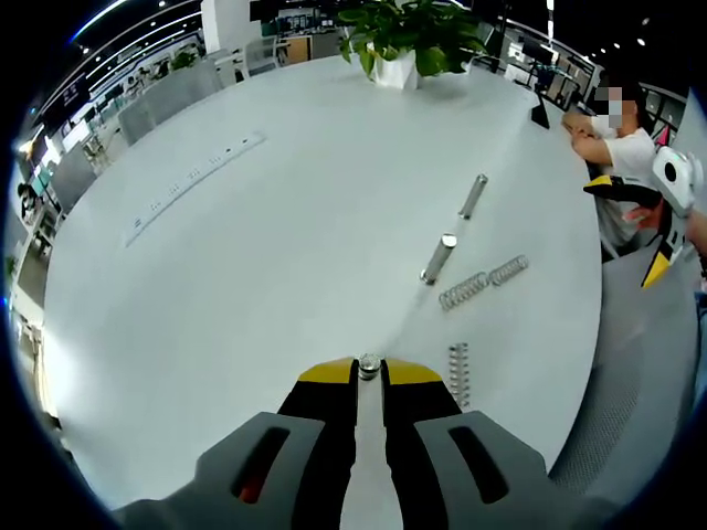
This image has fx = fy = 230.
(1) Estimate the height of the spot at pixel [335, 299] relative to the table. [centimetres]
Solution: 0.0
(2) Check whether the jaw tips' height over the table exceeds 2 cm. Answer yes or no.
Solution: Yes
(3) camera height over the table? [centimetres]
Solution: 18.3
